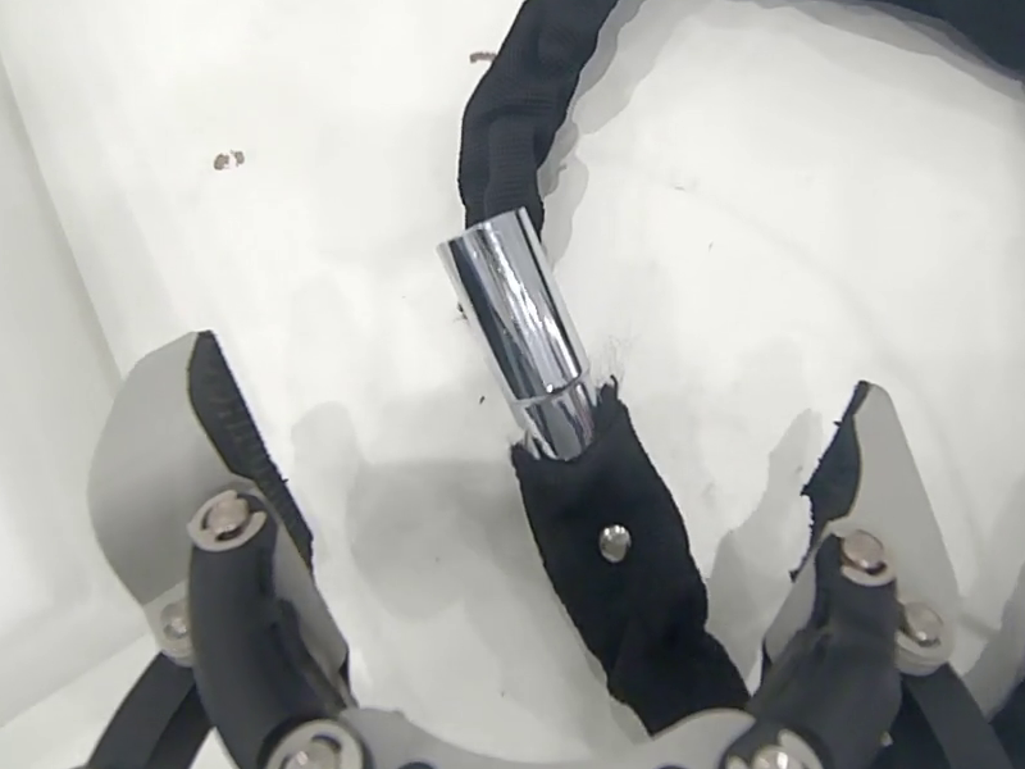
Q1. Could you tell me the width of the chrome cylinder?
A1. 1.7 centimeters

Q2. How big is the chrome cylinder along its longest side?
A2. 4.7 centimeters

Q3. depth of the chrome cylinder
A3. 11.2 centimeters

